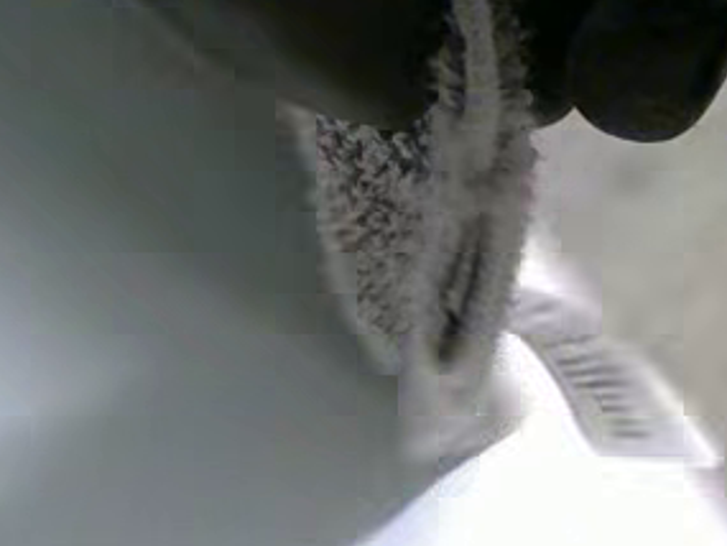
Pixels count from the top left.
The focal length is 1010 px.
Distance of pixel <554, 258> from the lens? about 61.1 cm
Pixel <654, 200> is how far from the camera? about 57.7 cm
Pixel <554, 258> is how far from pixel <725, 253>? about 10.4 cm
what is distance of pixel <705, 537> to the camera about 54.8 cm
What distance separates pixel <646, 182> from the camera? about 57.8 cm
Guess how far pixel <725, 253> is from the lens. about 56.0 cm
